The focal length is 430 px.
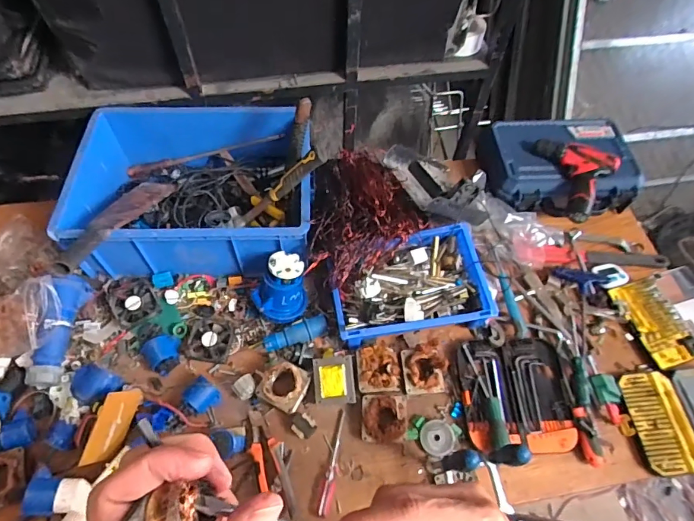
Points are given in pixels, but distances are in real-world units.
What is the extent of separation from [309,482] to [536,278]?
2.137 ft

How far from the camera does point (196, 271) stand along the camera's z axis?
92.9 cm

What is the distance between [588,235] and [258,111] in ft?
2.940

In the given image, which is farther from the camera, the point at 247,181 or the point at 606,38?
the point at 606,38

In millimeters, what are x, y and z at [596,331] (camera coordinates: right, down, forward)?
(553, 157, 961)

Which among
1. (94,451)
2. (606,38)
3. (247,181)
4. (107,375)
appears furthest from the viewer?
(606,38)

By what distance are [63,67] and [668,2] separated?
78.55 inches

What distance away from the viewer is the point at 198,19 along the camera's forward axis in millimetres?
1050

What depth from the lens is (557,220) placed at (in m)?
1.043

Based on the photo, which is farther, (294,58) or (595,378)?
(294,58)

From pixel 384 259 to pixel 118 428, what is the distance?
58.5 centimetres

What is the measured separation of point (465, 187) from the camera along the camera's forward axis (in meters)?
0.995

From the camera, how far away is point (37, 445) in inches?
30.21

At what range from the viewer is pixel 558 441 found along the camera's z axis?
0.813 metres

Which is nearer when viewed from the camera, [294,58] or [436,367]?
[436,367]

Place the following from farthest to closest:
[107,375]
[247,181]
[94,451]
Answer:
[247,181] > [107,375] > [94,451]

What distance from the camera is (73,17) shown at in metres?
0.866

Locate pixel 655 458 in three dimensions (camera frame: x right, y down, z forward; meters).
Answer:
(0.594, 0.380, 0.834)

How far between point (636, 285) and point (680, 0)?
1.283m

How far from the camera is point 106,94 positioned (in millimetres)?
1027

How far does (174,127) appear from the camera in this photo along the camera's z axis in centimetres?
104.7

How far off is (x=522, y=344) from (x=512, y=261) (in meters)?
0.200

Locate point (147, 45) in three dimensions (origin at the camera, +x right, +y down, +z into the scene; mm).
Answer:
(-430, -465, 938)
